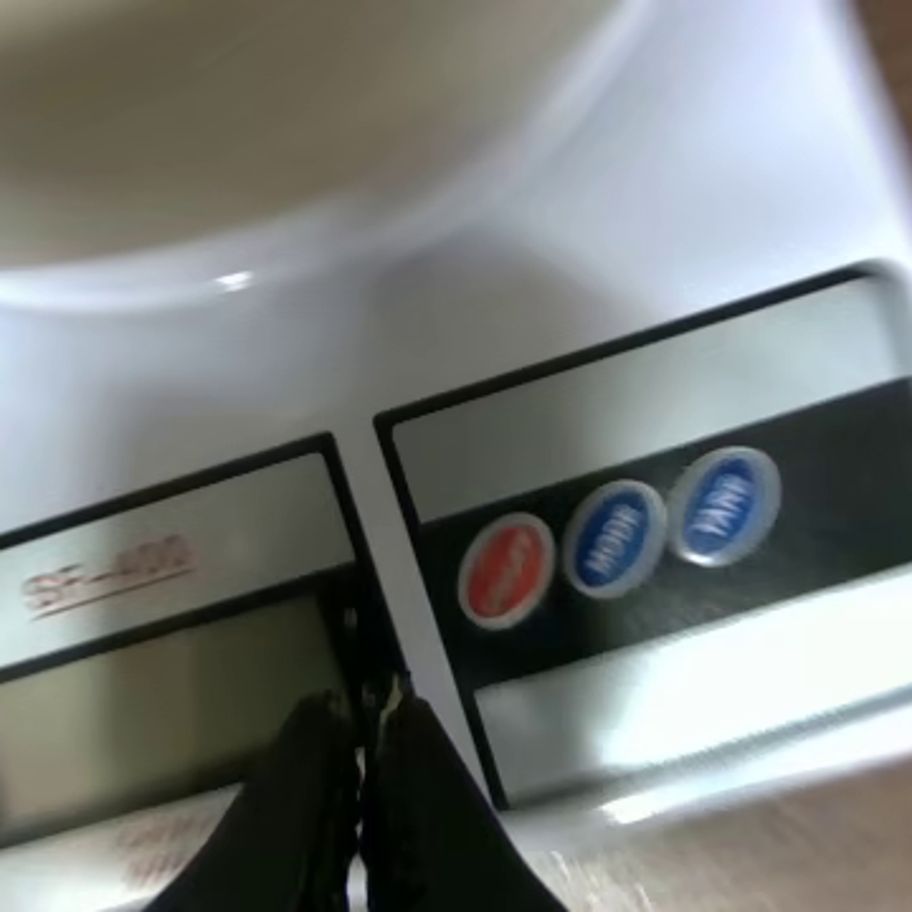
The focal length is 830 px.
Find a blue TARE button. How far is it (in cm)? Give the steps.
Location: (616, 528)
Endpoints: (615, 482), (615, 596)
Span in pixels = 596 − 482 = 114 px
Physical span ≈ 1.5 cm
Depth = focal length × physical span / span in pixels = 830 × 1.5 / 114 = 10.9 cm
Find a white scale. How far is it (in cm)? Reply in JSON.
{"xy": [249, 472], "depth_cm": 10.7}
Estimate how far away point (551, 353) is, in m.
0.104
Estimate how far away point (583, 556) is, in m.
0.105
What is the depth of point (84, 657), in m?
0.109
